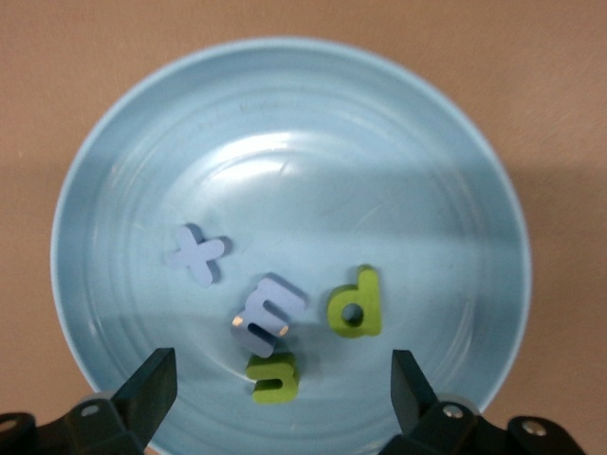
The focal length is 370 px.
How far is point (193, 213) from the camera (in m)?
0.172
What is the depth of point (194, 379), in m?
0.189
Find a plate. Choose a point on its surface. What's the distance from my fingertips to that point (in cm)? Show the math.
Where the fingertips would meet: at (283, 370), depth ≈ 16.4 cm
Plate: at (454, 180), depth ≈ 15.0 cm
Ahead = object depth - fingertip depth = 15.0 - 16.4 = -1.4 cm
Right of the fingertips ≈ 7.1 cm
Down from the fingertips ≈ -8.3 cm
Straight-line distance = √(ahead² + right² + down²) = √((-1.4)² + 7.1² + (-8.3)²) = 11.0 cm
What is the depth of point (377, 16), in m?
0.152
